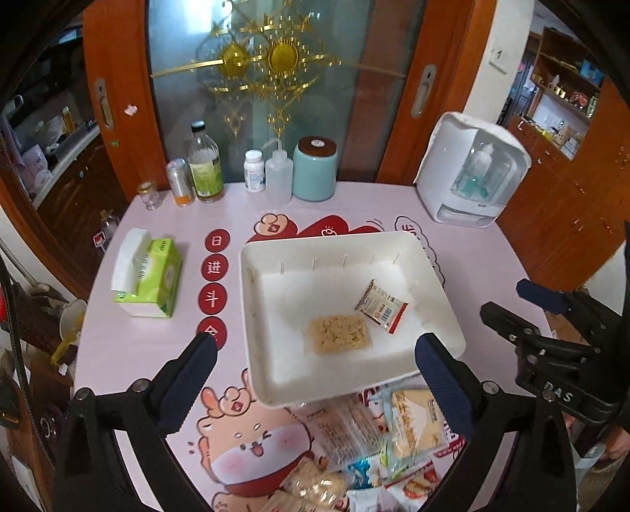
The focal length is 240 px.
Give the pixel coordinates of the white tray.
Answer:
[252, 315]

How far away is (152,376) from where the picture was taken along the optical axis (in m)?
0.303

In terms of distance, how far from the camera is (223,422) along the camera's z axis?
0.285m

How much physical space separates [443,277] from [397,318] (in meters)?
0.175

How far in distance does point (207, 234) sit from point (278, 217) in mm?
163

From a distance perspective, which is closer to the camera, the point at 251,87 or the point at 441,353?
the point at 441,353

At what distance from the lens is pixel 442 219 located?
1.888ft

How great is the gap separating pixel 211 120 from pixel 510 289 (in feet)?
2.886

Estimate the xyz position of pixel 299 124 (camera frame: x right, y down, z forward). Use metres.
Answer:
(-0.033, -0.350, 0.521)

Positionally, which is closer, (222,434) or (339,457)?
(339,457)

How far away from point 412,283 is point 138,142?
71.8 cm

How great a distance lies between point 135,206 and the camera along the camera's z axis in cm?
51.5

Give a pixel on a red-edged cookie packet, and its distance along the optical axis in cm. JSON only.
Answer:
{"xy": [381, 306], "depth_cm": 41.0}

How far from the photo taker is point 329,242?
1.329ft

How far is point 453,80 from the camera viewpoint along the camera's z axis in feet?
1.286

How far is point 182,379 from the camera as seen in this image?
7.4 centimetres

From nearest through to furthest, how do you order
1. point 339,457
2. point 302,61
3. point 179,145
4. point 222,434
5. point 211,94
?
1. point 339,457
2. point 222,434
3. point 302,61
4. point 211,94
5. point 179,145

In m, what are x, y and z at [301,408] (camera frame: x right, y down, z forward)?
(-0.017, 0.209, 0.314)

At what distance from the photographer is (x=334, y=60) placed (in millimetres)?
389
